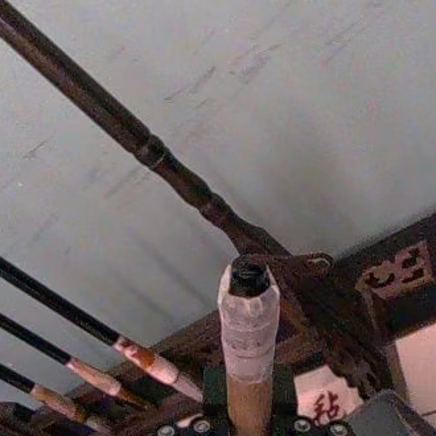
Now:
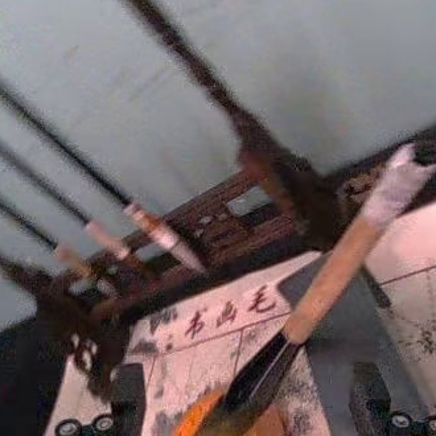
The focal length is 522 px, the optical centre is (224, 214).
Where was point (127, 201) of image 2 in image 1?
[113, 335]
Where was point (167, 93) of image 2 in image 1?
[150, 184]
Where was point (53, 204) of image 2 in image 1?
[30, 307]
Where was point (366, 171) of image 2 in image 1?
[389, 257]
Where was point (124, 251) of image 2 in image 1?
[115, 387]
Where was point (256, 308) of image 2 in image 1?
out of view
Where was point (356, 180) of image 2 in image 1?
[377, 268]
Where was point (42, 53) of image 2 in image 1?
[2, 152]
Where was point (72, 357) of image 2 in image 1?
out of view
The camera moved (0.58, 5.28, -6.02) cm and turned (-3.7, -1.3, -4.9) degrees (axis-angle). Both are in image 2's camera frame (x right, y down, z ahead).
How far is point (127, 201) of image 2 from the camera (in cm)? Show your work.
Same point in image 1: (113, 335)
Lens distortion: small
Corrected for the turn = (113, 335) rotated by (3.7, 1.3, 4.9) degrees = (118, 290)
Shift in y = 290 - 201 = 89 px
Pixels from centre = 290 - 214 = 76 px
Depth = (focal length × move down - pixels from centre × move ahead) / shift = (522 × 5.28 - 76 × (-6.02)) / 89 = (2756.16 - (-457.52)) / 89 = 3213.68 / 89 = 36.1 cm
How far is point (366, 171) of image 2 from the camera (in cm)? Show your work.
Same point in image 1: (389, 257)
Lens distortion: small
Corrected for the turn = (389, 257) rotated by (3.7, 1.3, 4.9) degrees = (399, 238)
Shift in y = 238 - 171 = 67 px
Pixels from centre = 238 - 214 = 24 px
Depth = (focal length × move down - pixels from centre × move ahead) / shift = (522 × 5.28 - 24 × (-6.02)) / 67 = (2756.16 - (-144.48)) / 67 = 2900.64 / 67 = 43.3 cm
